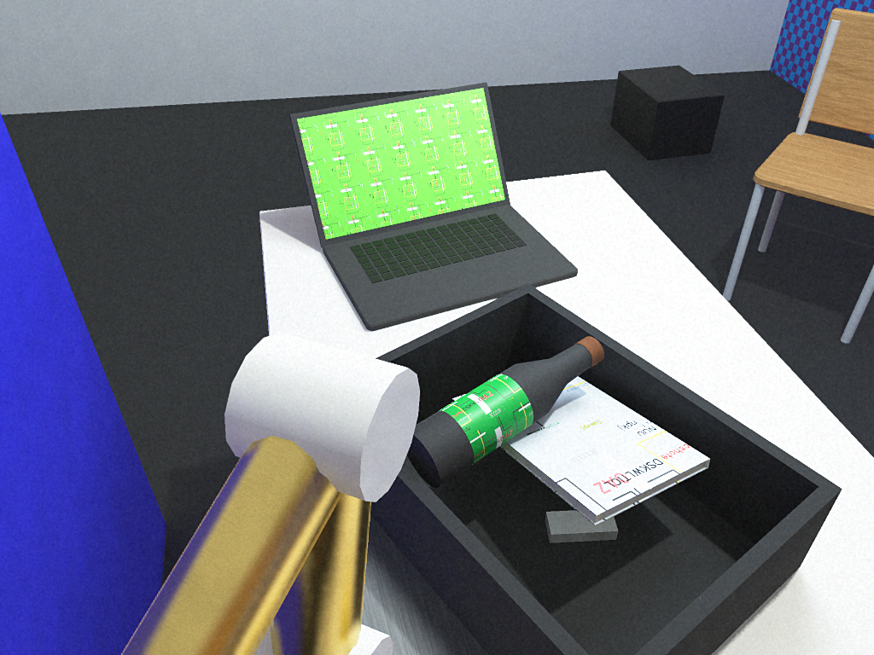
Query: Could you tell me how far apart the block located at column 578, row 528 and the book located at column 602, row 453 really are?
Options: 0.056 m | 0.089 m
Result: 0.089 m
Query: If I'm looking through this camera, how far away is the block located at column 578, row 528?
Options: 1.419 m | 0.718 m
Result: 0.718 m
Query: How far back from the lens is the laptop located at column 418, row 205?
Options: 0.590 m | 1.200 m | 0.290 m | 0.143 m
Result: 1.200 m
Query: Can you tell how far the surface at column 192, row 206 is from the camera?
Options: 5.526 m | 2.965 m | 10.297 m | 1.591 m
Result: 2.965 m
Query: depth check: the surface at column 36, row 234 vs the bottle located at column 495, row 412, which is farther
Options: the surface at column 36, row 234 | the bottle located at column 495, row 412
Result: the surface at column 36, row 234
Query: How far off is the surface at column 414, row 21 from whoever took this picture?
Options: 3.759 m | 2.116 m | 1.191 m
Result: 3.759 m
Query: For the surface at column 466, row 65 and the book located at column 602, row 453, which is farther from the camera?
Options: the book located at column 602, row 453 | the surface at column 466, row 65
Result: the surface at column 466, row 65
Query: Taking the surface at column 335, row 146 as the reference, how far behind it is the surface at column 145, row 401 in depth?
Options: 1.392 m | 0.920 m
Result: 0.920 m
